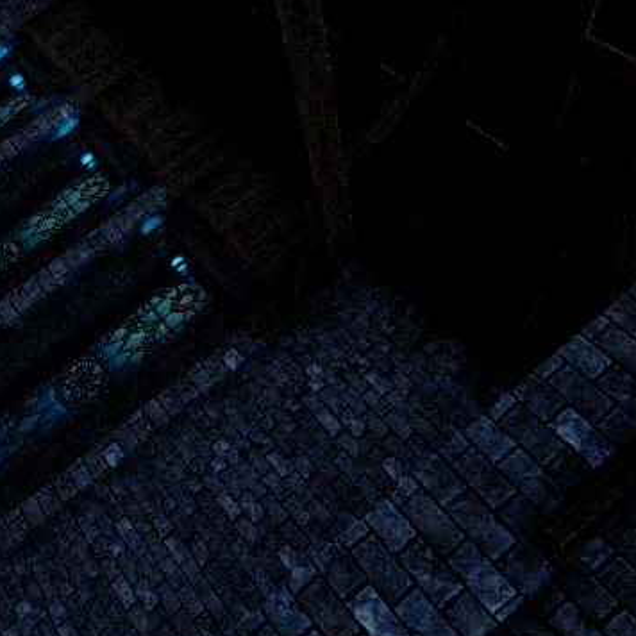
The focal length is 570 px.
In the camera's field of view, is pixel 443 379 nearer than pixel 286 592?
No

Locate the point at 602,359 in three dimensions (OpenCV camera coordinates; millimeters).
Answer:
(1617, 262, 3383)

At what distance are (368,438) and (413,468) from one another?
617 mm

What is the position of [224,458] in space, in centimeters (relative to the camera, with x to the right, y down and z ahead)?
(-117, 175, 681)

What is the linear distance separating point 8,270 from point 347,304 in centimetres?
548

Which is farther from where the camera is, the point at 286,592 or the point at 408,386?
the point at 408,386

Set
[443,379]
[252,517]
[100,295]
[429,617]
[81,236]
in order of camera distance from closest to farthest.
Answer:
[429,617] → [252,517] → [443,379] → [100,295] → [81,236]

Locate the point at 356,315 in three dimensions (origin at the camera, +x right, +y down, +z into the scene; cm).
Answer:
(47, 1, 749)

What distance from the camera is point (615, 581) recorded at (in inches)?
121

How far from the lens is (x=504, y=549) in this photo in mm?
2965

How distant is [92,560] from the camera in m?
6.43

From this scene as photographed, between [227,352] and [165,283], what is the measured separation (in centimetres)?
201

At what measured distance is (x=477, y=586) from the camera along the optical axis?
9.50ft

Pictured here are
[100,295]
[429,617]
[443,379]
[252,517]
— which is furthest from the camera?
[100,295]

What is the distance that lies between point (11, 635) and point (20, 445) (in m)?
2.58

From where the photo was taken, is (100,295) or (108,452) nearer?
(108,452)

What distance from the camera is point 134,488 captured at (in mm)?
6780

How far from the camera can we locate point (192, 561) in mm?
6272

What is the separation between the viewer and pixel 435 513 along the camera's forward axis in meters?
3.10

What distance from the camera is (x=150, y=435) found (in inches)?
277

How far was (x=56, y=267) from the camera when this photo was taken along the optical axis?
8.54 m

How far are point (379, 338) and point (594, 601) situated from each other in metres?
4.47

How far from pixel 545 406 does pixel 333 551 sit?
4.76ft
